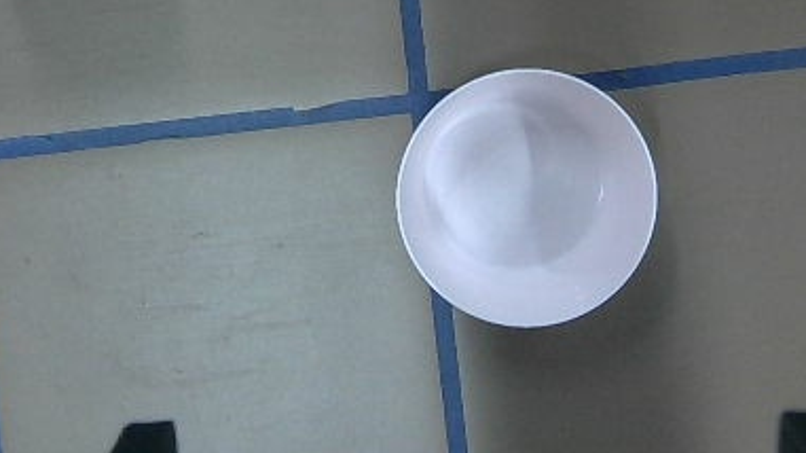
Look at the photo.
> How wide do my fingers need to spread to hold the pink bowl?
The true width of the pink bowl is 120 millimeters.
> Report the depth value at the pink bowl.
The pink bowl lies at roughly 492 millimeters from the camera.
